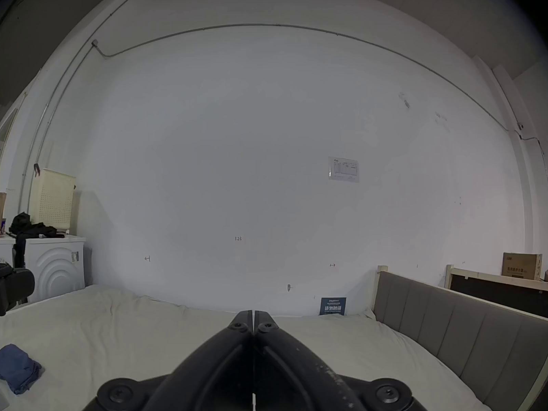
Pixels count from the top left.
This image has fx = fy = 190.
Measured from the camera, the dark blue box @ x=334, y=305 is 115.4 cm away.
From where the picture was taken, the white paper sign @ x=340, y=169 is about 119.5 cm away.
